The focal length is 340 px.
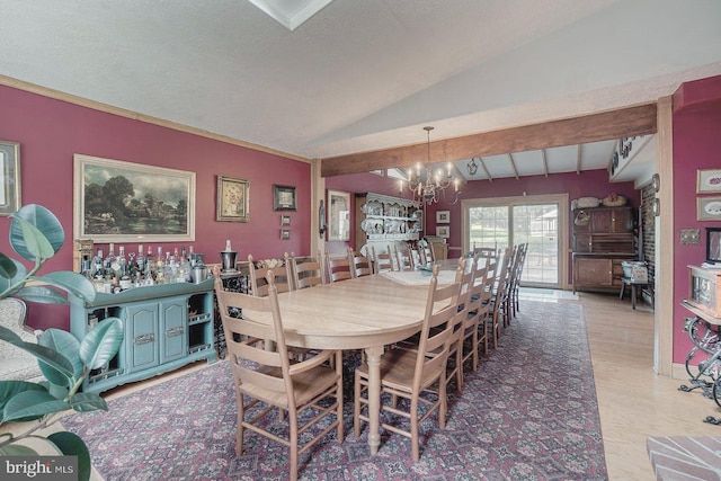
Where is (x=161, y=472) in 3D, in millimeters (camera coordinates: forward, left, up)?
(1798, 1048, -1224)

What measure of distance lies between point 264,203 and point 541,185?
6.29 metres

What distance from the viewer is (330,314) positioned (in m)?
2.04

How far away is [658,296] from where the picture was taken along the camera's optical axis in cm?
308

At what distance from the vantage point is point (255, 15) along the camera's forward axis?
2393mm

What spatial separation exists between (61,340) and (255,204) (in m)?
4.07

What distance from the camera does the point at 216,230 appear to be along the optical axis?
405 centimetres

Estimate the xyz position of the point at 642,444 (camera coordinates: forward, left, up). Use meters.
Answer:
(2.02, -1.67, -1.21)

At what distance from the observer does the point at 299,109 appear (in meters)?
3.70

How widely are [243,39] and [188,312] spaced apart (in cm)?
243

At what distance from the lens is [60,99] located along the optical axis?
284 cm

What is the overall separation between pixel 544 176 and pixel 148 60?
7.70 m

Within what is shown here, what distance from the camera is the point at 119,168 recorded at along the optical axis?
3.19 metres

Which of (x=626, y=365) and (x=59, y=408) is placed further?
(x=626, y=365)

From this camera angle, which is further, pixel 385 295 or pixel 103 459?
pixel 385 295

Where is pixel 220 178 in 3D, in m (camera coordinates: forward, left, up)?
(4.04, 1.66, 0.73)

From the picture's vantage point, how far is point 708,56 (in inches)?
94.7

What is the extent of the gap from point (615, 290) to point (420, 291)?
222 inches

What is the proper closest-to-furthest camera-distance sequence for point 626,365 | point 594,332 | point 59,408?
point 59,408, point 626,365, point 594,332

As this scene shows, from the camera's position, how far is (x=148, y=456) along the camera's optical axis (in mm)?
1925

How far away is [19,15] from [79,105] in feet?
3.06

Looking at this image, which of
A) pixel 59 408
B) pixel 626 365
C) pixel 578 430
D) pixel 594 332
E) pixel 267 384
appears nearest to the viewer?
pixel 59 408

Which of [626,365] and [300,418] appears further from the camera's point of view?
[626,365]
